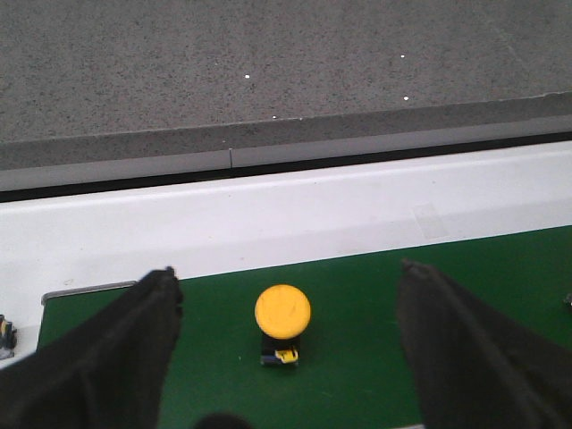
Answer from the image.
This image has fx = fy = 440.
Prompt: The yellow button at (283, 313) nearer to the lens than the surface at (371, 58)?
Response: Yes.

